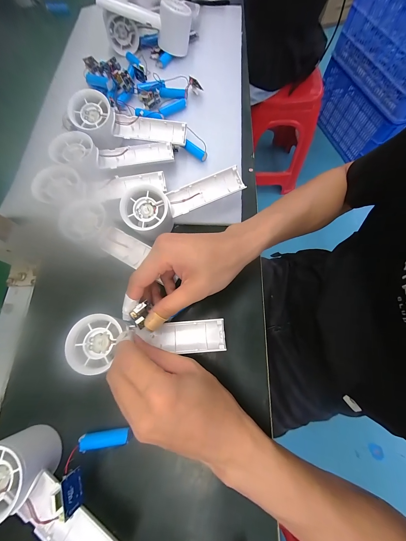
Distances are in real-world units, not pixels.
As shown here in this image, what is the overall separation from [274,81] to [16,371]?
3.679 feet

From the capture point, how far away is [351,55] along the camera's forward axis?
1132 millimetres

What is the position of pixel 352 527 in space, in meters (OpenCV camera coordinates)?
(0.126, 0.216, 0.170)

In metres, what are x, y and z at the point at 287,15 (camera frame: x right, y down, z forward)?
(0.363, -1.083, 0.928)

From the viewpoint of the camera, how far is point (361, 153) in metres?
1.213

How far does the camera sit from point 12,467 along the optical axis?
0.181 m

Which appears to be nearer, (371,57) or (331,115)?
(371,57)

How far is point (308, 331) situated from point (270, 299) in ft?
0.304

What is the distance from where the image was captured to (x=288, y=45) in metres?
0.726

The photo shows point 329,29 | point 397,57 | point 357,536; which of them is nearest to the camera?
point 357,536

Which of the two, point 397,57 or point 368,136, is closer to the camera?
point 397,57

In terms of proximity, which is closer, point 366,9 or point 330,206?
point 330,206

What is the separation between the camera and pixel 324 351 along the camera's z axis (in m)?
0.350

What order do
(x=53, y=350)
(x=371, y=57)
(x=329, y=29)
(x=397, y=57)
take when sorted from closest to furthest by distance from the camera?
1. (x=53, y=350)
2. (x=397, y=57)
3. (x=371, y=57)
4. (x=329, y=29)

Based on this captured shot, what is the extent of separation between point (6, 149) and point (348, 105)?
6.808ft

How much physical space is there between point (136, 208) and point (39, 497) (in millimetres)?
302

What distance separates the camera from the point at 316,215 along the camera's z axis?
0.941 ft

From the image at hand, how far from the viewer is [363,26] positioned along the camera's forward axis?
106.5 cm

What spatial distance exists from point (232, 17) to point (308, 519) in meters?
0.825

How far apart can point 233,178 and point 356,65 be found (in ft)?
4.788

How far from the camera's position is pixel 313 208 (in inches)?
10.93

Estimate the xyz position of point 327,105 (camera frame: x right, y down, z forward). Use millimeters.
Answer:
(813, -1071, 1403)

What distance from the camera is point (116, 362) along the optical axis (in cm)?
16.6
